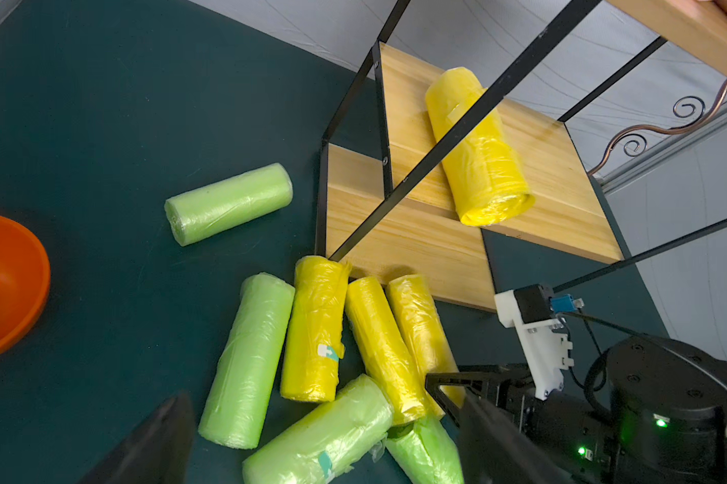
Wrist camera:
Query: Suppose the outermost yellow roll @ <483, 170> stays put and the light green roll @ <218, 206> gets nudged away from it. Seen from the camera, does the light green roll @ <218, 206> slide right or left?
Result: Left
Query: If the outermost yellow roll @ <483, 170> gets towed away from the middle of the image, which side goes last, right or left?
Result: Left
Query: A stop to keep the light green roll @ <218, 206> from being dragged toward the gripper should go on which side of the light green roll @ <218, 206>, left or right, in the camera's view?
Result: Right
